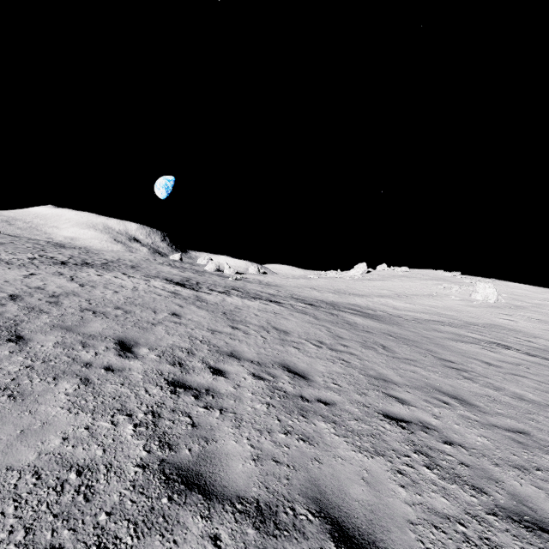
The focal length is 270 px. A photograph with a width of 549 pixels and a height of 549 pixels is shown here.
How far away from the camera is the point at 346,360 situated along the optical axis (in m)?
8.42

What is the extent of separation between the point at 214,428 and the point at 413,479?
9.00 ft

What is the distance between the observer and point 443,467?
13.1 feet

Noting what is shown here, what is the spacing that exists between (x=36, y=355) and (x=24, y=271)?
12163 mm

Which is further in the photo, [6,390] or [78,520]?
[6,390]

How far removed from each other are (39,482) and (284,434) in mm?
2828

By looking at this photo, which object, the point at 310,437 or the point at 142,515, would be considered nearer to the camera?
the point at 142,515

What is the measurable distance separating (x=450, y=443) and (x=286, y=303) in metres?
15.4

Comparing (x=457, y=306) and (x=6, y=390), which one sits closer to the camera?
(x=6, y=390)

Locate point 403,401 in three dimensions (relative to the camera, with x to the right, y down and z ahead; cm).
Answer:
(287, 284, 611)

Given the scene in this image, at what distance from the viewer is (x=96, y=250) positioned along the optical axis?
48.3 m

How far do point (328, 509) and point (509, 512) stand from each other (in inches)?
93.4

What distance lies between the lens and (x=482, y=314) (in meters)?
28.0

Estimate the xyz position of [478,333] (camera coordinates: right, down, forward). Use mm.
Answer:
(13951, 4024, 18797)

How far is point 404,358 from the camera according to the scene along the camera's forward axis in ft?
32.1

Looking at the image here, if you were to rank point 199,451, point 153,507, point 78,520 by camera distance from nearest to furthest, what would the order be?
point 78,520
point 153,507
point 199,451

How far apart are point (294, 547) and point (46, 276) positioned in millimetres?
16069

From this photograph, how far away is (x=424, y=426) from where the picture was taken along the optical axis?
16.9 feet

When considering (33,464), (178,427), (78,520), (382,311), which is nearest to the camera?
(78,520)

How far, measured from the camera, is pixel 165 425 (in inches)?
149

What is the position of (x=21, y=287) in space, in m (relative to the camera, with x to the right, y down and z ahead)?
(-9.39, 0.49, 10.17)

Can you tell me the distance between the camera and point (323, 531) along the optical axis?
265 centimetres

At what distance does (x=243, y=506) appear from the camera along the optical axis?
275 cm
